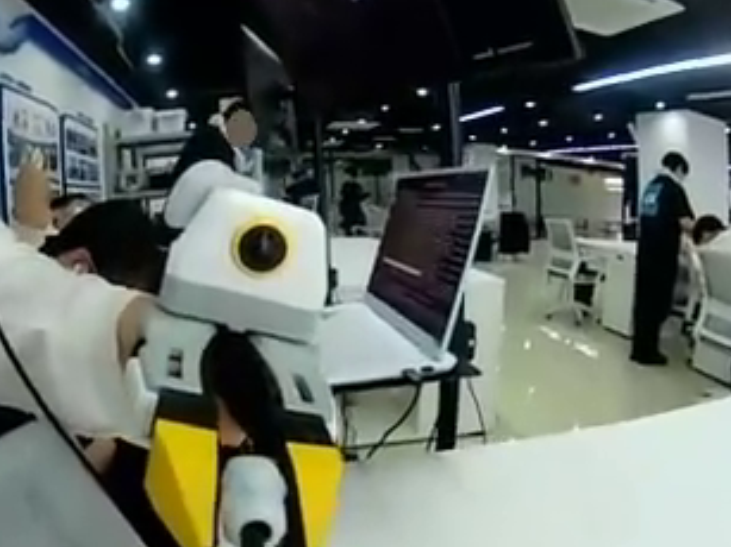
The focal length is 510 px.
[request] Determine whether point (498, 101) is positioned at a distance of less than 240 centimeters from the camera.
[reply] No
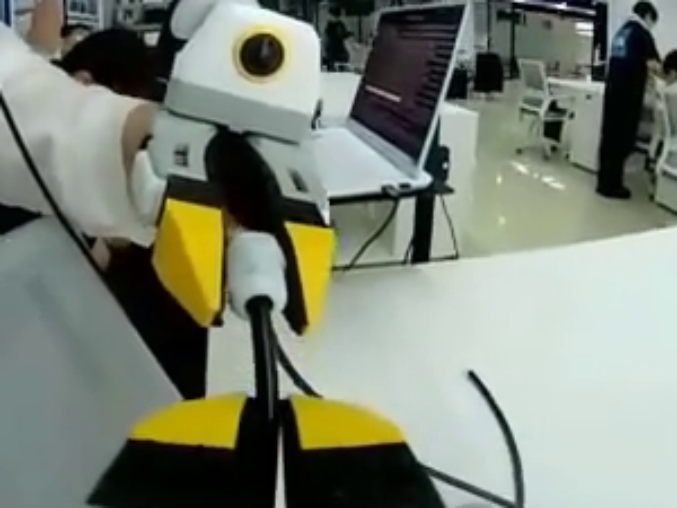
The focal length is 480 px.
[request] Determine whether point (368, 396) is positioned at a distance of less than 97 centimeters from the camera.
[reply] Yes
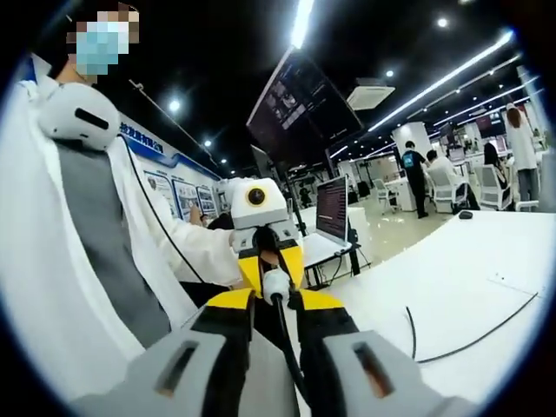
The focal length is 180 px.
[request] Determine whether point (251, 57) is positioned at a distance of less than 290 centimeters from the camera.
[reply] Yes
